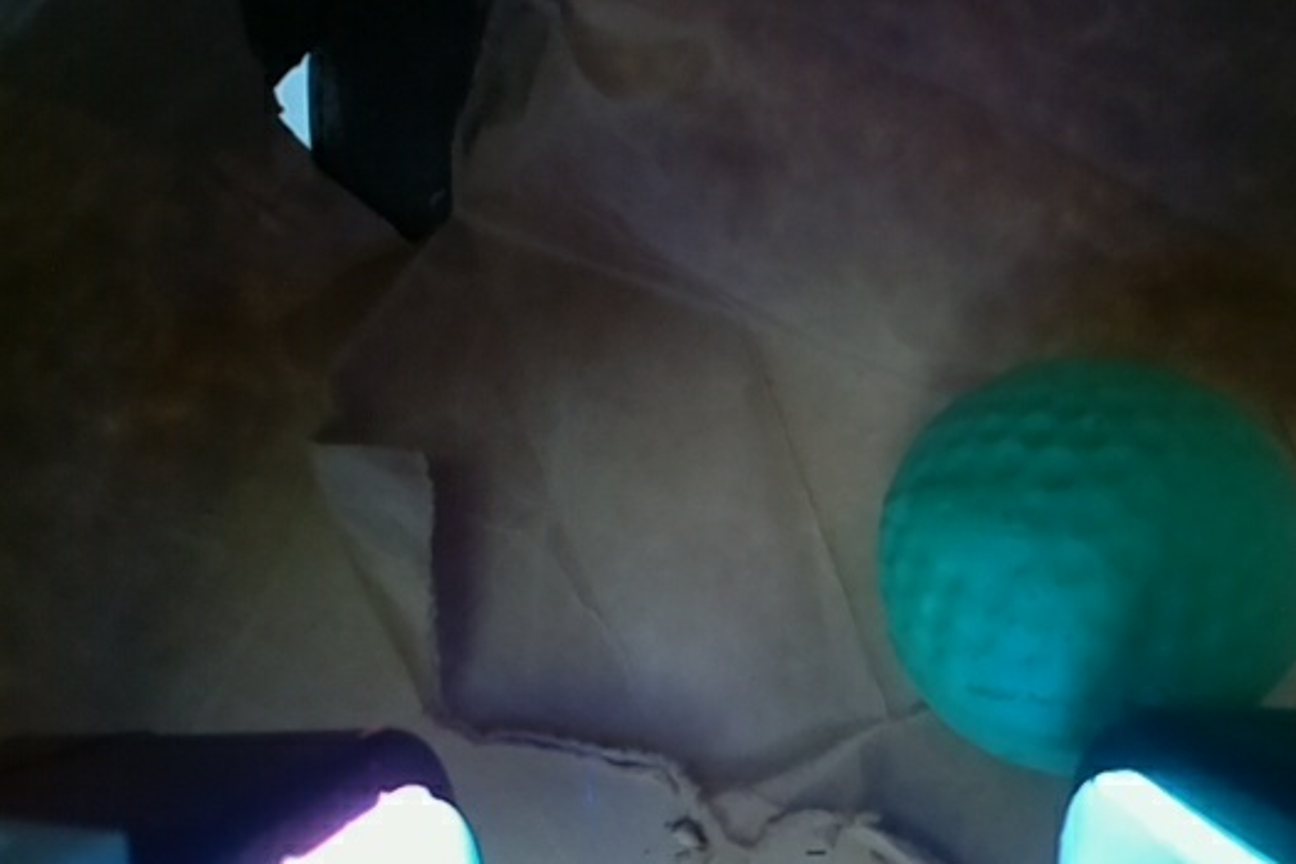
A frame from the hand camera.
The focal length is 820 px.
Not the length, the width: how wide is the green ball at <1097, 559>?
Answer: 1.5 inches
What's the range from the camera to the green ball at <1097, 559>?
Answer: 2.5 inches
